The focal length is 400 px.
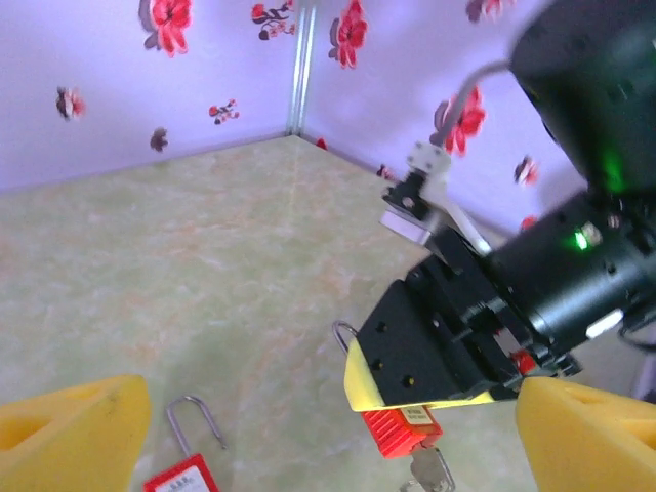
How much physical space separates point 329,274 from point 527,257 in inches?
13.10

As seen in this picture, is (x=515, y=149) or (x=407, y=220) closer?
(x=407, y=220)

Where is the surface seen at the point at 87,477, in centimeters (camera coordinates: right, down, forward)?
(-4.4, 4.2, 7.2)

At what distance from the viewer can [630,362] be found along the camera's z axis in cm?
44.4

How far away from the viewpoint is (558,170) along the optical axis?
1.970 ft

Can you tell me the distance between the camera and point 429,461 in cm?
19.6

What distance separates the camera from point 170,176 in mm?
641

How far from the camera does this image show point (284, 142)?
83.7 centimetres

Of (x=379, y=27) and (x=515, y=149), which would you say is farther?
(x=379, y=27)

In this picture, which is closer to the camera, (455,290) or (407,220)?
(455,290)

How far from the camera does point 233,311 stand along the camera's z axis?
41.8 centimetres

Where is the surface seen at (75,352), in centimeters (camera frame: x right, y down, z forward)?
(-22.1, 9.3, 34.8)

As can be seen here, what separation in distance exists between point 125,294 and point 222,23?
515 millimetres

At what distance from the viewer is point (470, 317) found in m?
0.162

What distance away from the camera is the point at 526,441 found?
0.298 ft

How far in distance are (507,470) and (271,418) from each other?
193 mm

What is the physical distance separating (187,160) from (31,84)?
0.771 ft

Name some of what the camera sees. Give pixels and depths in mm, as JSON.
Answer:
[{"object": "silver key", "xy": [432, 474], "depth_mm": 193}]
